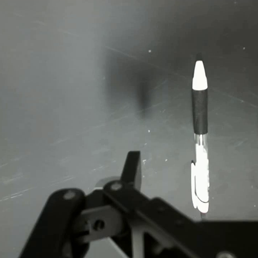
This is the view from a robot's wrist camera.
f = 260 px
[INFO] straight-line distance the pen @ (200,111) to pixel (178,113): 17 millimeters.
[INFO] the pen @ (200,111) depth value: 192 millimeters.
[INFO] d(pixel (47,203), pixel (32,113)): 120 millimeters.
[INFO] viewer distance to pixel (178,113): 199 millimeters.
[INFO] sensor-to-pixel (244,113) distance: 193 millimeters.
